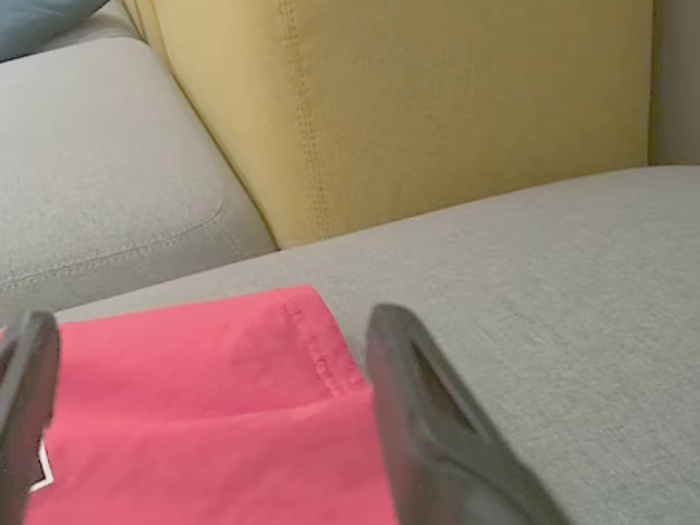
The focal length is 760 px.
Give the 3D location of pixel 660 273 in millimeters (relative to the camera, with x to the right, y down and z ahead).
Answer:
(147, 5, 403)

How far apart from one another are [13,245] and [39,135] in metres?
0.292

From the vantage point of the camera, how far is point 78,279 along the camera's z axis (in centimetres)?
61.8

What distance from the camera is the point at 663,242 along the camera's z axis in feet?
1.428

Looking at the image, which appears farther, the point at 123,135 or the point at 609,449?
the point at 123,135

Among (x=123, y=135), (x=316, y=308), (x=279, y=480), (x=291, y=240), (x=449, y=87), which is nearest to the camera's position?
(x=279, y=480)

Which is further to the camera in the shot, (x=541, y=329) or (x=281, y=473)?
(x=541, y=329)

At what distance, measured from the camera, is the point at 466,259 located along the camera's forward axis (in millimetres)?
444

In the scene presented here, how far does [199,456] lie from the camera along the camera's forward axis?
28.1 cm

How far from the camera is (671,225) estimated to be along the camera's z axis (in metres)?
0.453

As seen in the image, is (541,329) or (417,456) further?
(541,329)

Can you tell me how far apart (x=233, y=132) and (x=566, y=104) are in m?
0.319

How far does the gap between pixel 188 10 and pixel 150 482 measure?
0.775 meters

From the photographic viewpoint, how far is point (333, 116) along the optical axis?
0.587 metres

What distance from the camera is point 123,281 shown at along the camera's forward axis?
62.7 cm

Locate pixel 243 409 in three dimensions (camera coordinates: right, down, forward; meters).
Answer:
(-0.044, 0.062, 0.316)

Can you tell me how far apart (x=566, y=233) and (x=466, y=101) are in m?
0.179

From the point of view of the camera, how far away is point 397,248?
474 millimetres

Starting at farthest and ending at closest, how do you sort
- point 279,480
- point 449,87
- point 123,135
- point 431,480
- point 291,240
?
point 123,135, point 291,240, point 449,87, point 279,480, point 431,480

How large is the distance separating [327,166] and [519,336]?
283 millimetres

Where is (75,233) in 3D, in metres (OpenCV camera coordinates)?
(-0.241, -0.026, 0.643)

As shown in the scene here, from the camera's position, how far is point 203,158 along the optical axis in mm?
800

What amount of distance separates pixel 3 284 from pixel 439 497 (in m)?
0.600
